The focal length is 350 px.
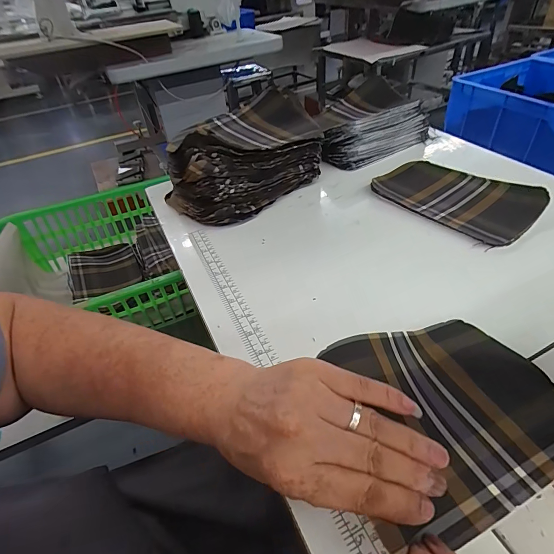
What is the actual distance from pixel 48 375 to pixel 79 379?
2.5cm

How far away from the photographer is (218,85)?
176.7 centimetres

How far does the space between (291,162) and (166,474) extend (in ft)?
1.419

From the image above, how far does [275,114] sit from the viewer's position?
0.522m

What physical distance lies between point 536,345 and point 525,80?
1.333m

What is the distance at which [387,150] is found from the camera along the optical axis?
0.598 metres

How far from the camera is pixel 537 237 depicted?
41.4 cm

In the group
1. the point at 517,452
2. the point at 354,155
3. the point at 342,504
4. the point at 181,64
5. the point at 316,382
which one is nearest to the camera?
the point at 342,504

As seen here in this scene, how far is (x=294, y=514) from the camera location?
23.3 centimetres

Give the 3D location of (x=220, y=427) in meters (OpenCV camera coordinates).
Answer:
(-0.036, 0.096, 0.226)

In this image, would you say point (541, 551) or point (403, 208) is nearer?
point (541, 551)

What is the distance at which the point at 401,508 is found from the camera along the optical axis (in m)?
0.183

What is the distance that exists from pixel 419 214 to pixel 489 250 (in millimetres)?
95

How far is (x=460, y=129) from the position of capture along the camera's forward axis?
117.1cm

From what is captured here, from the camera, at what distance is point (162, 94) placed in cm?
165.0

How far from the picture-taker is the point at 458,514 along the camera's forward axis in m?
0.210

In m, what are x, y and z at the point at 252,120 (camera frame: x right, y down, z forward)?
(-0.037, -0.233, 0.520)

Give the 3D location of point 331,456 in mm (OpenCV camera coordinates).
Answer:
(28, 92, 183)

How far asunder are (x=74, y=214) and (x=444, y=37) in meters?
2.163

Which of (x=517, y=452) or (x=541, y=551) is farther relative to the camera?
(x=517, y=452)

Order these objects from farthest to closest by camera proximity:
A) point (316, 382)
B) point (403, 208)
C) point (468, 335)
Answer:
point (403, 208), point (468, 335), point (316, 382)

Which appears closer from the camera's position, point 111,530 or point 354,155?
point 111,530

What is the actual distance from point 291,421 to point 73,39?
1.537 m
